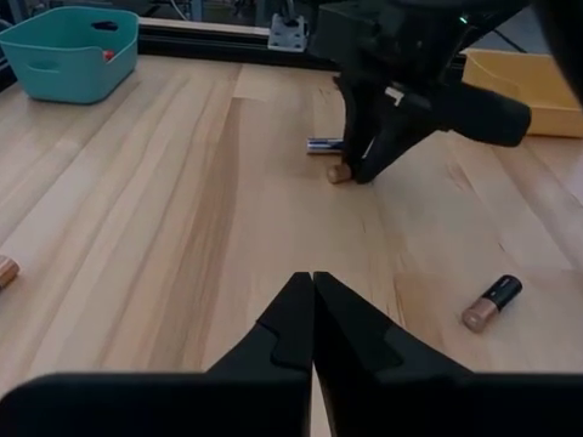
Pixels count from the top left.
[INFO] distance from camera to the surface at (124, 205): 0.29m
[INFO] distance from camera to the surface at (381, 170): 0.33m
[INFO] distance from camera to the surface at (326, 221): 0.30m
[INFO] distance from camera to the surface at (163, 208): 0.29m
